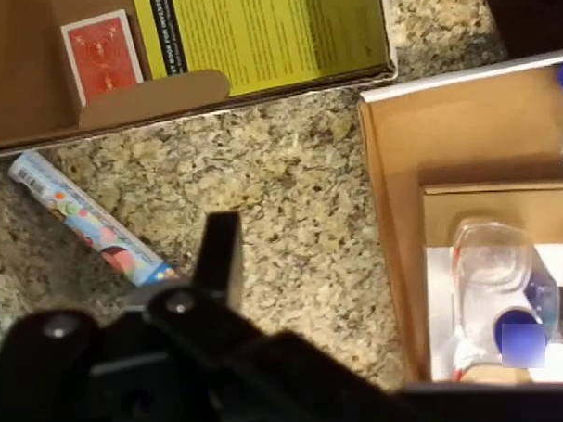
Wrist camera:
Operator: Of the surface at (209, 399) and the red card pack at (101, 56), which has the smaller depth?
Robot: the surface at (209, 399)
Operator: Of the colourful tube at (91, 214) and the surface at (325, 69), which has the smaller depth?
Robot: the surface at (325, 69)
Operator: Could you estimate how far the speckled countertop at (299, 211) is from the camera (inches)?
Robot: 25.4 inches
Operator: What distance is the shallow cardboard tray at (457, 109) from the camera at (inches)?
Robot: 23.4 inches
